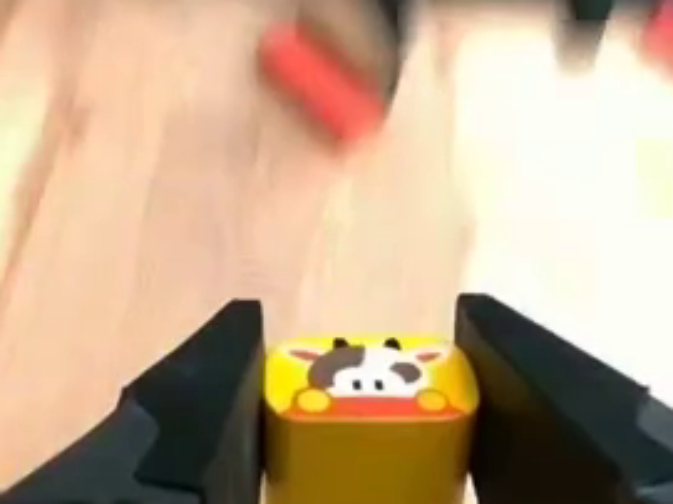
[request] For this image, is the camera closer to the surface at 75,28 or not, when compared with the surface at 542,338?
A) Yes B) No
[reply] B)
[request] Quick one: depth of the surface at 473,70?
A) 192.1 centimetres B) 44.4 centimetres C) 92.3 centimetres
[reply] B)
[request] Any idea how far the surface at 542,338 is from the surface at 75,28?
A) 38.7 centimetres B) 13.3 centimetres C) 22.7 centimetres D) 66.1 centimetres
[reply] A)
